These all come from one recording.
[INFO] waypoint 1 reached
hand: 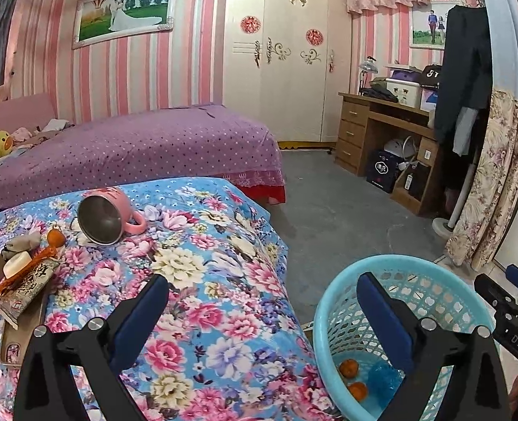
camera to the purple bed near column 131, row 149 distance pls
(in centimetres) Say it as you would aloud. Eighty-six centimetres
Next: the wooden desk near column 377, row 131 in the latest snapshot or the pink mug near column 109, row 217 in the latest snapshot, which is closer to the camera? The pink mug
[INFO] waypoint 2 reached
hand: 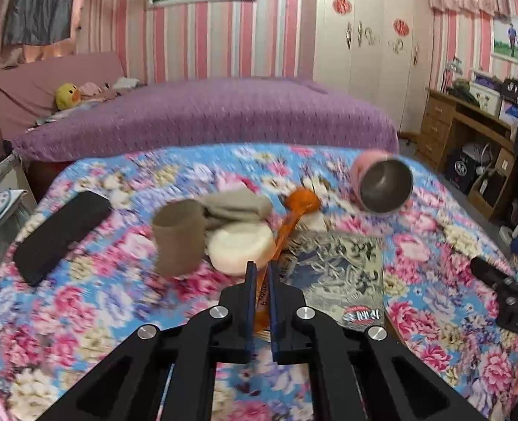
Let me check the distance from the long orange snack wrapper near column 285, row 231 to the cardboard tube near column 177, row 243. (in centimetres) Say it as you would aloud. Ten centimetres
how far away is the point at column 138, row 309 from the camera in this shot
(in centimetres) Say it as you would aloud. Sixteen centimetres
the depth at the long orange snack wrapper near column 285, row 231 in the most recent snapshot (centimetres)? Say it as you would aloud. Twenty-two centimetres
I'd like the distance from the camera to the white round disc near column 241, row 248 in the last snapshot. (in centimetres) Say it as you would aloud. Nineteen centimetres
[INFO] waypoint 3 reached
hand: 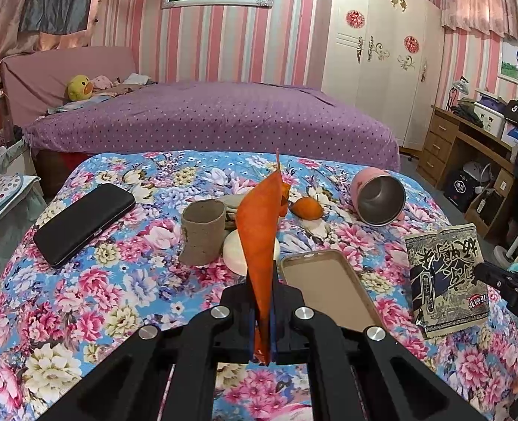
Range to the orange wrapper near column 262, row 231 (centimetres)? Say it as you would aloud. Nine centimetres
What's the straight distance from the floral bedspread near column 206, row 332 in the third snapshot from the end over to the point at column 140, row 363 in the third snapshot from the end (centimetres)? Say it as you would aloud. Seven centimetres
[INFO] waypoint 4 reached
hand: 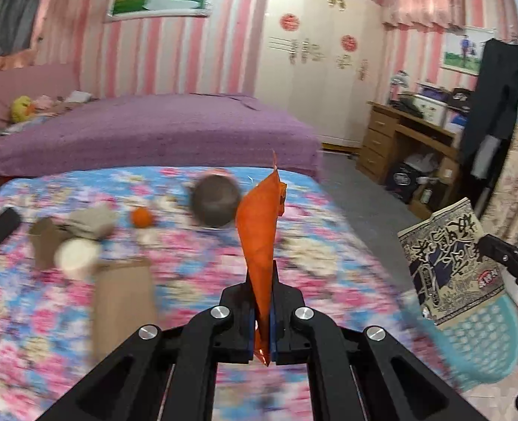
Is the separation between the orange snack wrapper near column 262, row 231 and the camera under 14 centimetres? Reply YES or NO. YES
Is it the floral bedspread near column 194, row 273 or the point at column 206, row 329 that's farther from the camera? The floral bedspread near column 194, row 273
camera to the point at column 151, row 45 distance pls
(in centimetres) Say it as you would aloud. Two hundred centimetres
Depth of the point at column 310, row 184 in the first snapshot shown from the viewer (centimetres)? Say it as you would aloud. One hundred seventy-six centimetres
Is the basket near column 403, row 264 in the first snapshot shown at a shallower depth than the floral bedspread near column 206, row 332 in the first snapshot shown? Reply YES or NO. NO
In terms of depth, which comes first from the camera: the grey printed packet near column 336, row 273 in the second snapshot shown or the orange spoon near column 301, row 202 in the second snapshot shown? The grey printed packet
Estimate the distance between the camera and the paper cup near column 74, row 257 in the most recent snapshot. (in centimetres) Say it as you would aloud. Twenty centimetres
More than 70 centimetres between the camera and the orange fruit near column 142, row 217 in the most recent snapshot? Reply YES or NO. NO
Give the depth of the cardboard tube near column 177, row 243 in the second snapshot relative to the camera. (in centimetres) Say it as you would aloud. Seventeen centimetres
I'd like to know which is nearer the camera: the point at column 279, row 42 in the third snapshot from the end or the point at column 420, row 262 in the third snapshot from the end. The point at column 420, row 262 in the third snapshot from the end
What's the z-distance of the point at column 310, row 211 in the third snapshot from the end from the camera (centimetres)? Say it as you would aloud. Twenty-six centimetres
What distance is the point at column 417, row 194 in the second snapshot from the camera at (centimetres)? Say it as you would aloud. Thirty centimetres
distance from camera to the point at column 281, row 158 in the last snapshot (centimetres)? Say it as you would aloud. One hundred four centimetres
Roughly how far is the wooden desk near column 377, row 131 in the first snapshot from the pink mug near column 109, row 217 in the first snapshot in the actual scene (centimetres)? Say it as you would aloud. Two hundred seven centimetres
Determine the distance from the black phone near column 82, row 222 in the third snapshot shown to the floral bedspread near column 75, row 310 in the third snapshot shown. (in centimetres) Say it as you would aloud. Twelve centimetres
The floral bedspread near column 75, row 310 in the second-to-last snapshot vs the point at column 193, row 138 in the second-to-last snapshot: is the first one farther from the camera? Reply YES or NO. NO
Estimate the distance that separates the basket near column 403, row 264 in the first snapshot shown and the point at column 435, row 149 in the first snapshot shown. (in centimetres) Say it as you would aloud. One hundred forty centimetres
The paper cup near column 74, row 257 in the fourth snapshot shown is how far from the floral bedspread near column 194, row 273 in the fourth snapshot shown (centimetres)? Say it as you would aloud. Fifteen centimetres
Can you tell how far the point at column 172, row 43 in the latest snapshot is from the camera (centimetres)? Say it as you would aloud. Two hundred six centimetres
